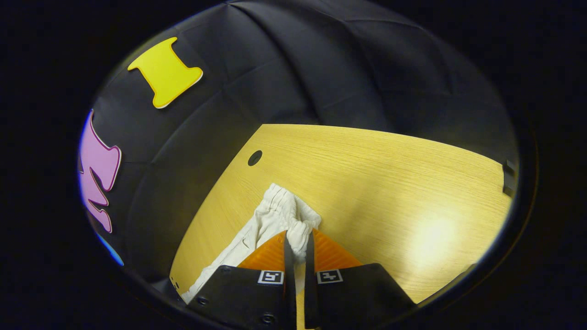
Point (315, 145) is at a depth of twenty-nine centimetres.
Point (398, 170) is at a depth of sixteen centimetres.
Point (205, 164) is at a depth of forty centimetres.
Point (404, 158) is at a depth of sixteen centimetres.
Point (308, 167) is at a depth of twenty-six centimetres.
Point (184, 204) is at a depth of thirty-eight centimetres.
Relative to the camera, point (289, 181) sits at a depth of twenty-seven centimetres.
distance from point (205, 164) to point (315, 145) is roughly thirty-four centimetres
